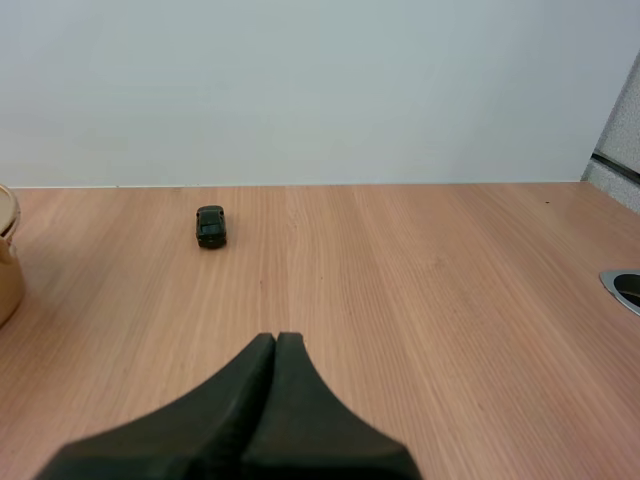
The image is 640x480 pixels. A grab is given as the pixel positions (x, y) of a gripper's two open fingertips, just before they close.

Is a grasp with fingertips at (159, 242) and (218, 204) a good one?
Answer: No

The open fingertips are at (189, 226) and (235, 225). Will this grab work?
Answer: Yes

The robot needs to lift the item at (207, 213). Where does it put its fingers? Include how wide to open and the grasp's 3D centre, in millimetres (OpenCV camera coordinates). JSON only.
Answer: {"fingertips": [[186, 233], [237, 228]], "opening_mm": 49, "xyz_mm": [-111, -13, 389]}

